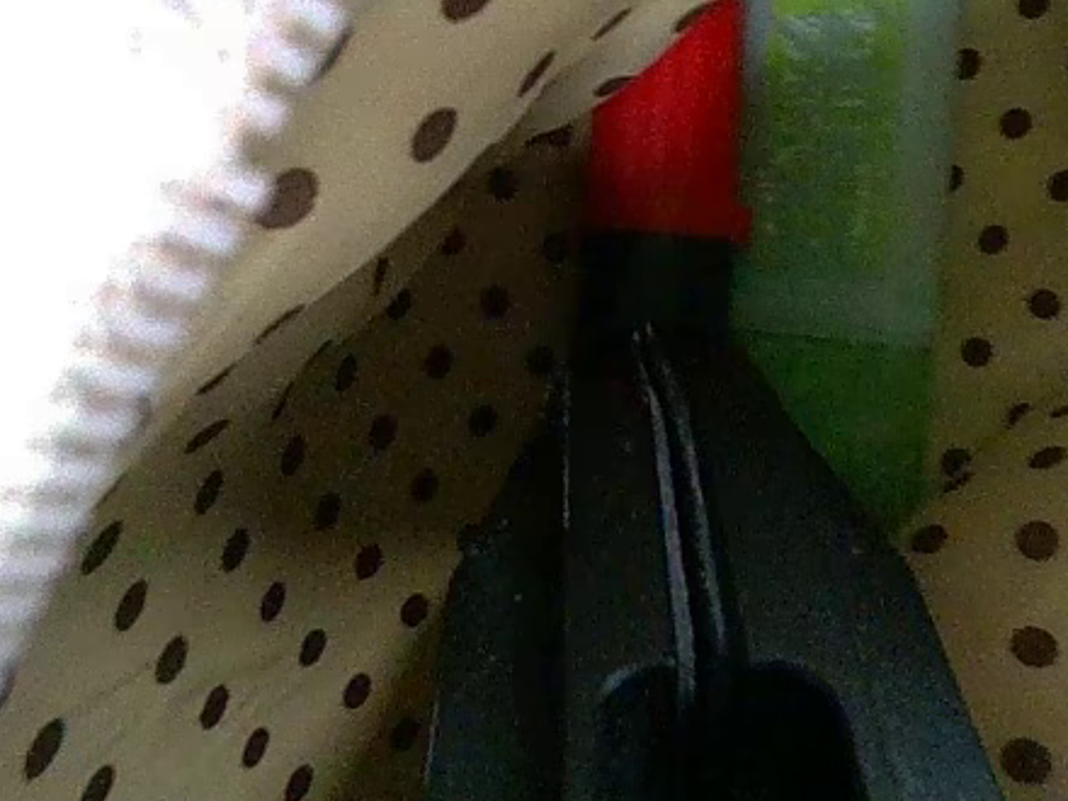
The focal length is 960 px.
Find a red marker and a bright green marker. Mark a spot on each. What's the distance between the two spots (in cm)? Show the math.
Red marker: at (671, 149), depth ≈ 8.7 cm
Bright green marker: at (850, 88), depth ≈ 9.4 cm
Gap in the image plane ≈ 1.9 cm
Depth gap = 9.4 - 8.7 = 0.7 cm
Distance = √(gap in the image plane² + depth gap²) = √(1.9² + 0.7²) = 2.0 cm
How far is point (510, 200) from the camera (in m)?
0.10
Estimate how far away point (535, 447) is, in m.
0.07
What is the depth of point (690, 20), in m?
0.09
